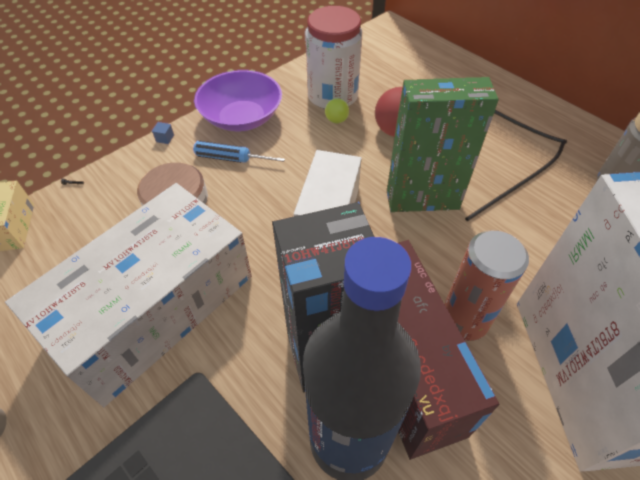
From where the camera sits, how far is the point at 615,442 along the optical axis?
0.38m

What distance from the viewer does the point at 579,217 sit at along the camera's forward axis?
411mm

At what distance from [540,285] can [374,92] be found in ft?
1.42

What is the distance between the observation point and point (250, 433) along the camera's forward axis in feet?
1.48

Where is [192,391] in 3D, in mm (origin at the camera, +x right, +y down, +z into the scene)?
(-127, 150, 474)

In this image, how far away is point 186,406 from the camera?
18.33 inches

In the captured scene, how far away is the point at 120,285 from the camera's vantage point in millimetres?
461

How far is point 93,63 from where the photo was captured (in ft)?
6.16

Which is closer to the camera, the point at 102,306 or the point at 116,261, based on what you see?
the point at 102,306

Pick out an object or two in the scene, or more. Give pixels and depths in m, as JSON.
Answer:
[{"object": "box", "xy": [134, 292], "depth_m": 0.456}, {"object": "block", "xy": [163, 133], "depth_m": 0.692}]

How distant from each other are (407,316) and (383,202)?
245 mm

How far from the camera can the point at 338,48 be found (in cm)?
66.3

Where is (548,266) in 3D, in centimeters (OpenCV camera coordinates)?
(22.4, 2.6, 46.8)

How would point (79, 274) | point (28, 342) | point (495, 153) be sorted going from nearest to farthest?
1. point (79, 274)
2. point (28, 342)
3. point (495, 153)

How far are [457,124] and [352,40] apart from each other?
0.793 feet

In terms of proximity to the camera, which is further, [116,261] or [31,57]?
[31,57]

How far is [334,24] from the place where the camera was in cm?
66.2

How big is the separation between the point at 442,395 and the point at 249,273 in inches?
10.49
